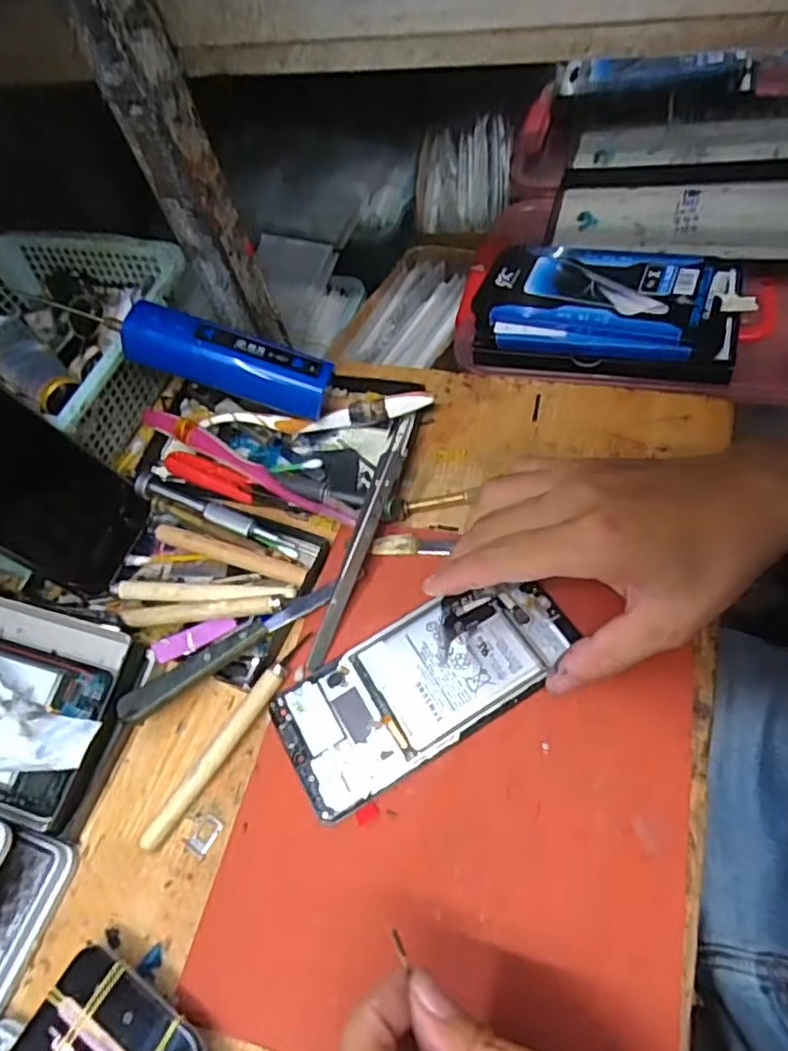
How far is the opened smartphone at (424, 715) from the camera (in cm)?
33.2
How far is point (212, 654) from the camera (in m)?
0.348
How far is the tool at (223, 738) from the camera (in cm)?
34.1
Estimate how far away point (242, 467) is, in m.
0.412
